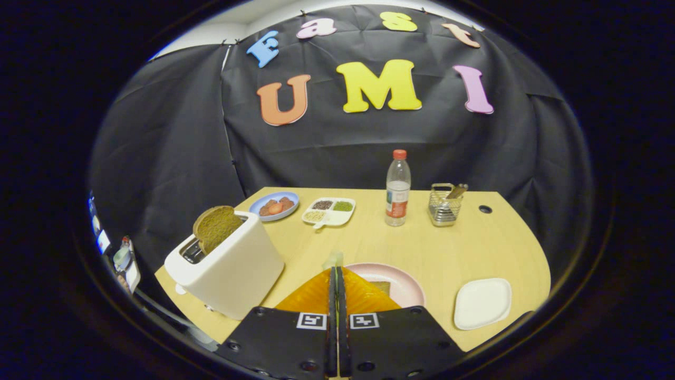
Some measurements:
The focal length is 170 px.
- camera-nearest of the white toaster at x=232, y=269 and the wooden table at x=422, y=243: the white toaster
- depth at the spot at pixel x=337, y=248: 41.1 centimetres
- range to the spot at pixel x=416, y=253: 35.8 centimetres
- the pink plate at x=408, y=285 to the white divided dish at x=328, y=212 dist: 36.7 centimetres
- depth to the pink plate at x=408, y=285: 24.8 centimetres
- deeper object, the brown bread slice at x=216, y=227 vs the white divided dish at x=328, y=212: the white divided dish
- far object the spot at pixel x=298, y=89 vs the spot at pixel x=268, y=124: the spot at pixel x=268, y=124
